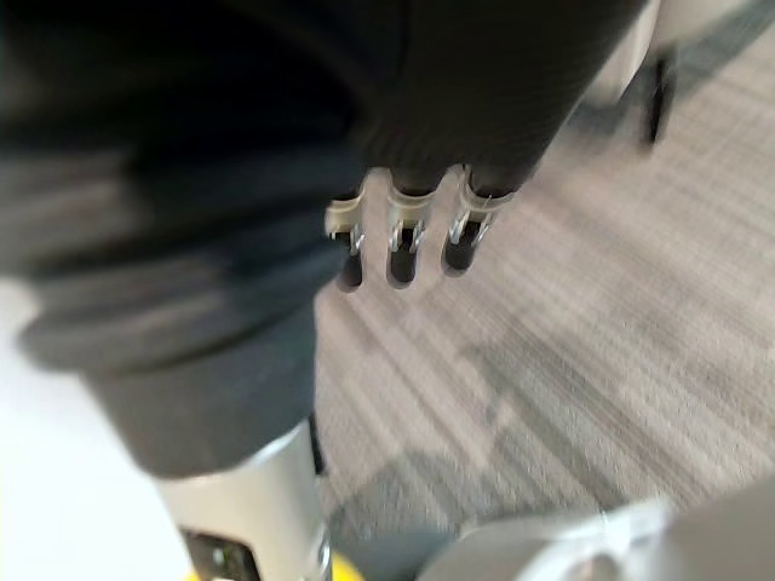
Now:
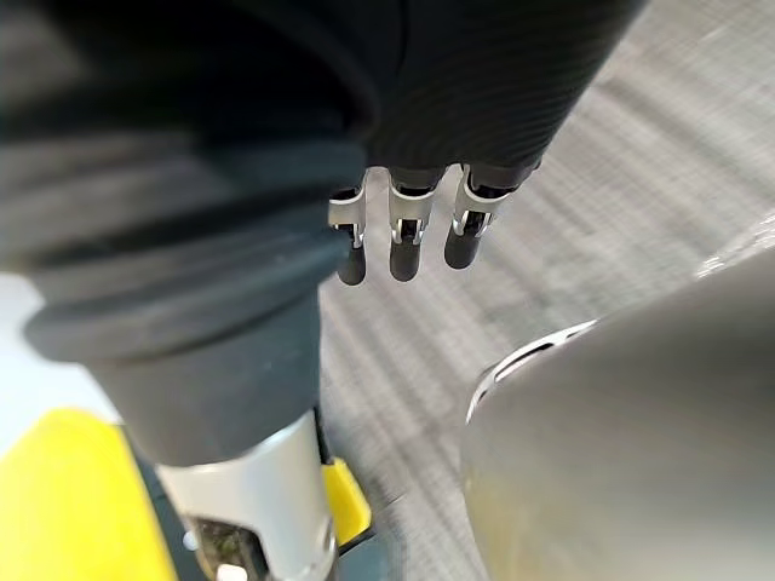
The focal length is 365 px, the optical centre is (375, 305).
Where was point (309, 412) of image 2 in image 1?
on the gripper
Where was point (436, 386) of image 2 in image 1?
[632, 468]
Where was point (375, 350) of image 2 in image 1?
[530, 419]
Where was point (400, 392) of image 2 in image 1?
[578, 477]
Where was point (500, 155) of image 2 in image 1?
on the gripper
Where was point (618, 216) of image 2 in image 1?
out of view
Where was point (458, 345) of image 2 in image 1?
[652, 410]
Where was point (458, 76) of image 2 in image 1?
on the gripper
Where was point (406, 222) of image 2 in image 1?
on the gripper
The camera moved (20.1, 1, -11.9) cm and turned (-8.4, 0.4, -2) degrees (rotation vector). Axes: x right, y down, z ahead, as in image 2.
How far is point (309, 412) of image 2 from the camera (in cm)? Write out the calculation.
Match in image 1: it moves with the camera, so can't triangulate
Estimated depth: about 6.8 cm
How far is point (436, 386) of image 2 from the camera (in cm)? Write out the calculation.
Match in image 1: (632, 468)
Lens distortion: small
Corrected for the turn = (632, 468) rotated by (8.4, -0.4, 2) degrees = (610, 415)
Disparity in x = 610 - 436 = 174 px
Pixels from centre = 610 - 375 = 235 px
Depth = (focal length * move right - pixels from centre * move ahead) / disparity = (365 * 20.1 - 235 * (-11.9)) / 174 = (7336.5 - (-2796.5)) / 174 = 10133 / 174 = 58.2 cm
